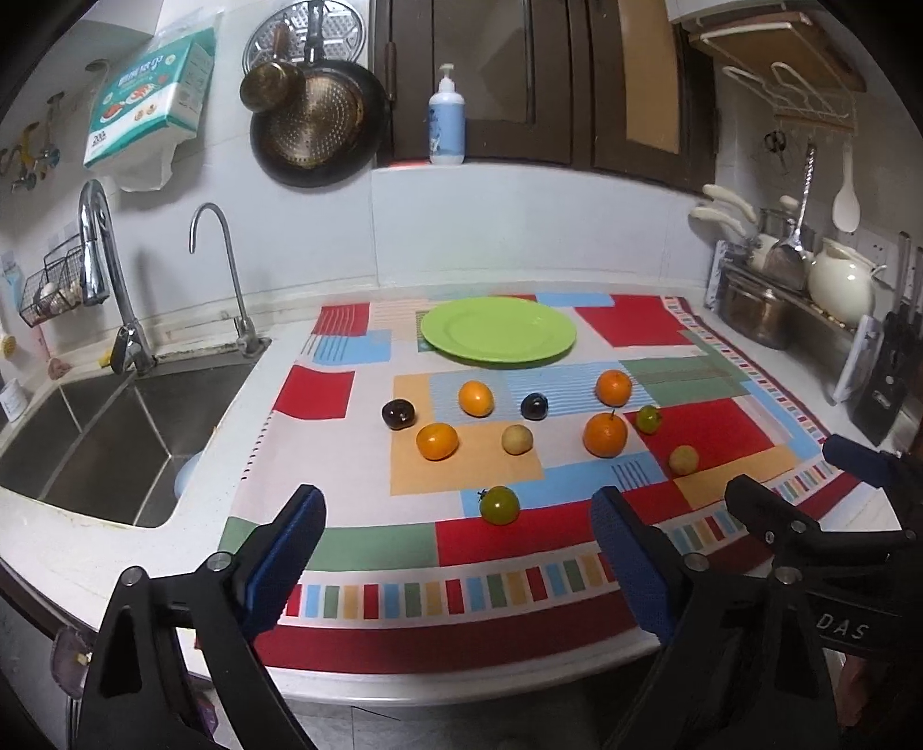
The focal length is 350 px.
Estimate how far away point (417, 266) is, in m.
0.586
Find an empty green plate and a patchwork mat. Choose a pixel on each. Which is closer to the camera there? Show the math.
Empty green plate: at (498, 330), depth ≈ 51.6 cm
Patchwork mat: at (681, 323), depth ≈ 57.3 cm
Depths: 51.6 < 57.3
Answer: empty green plate
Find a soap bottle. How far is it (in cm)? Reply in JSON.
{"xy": [446, 119], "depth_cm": 44.8}
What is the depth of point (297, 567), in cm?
8.1
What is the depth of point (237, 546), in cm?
21.1
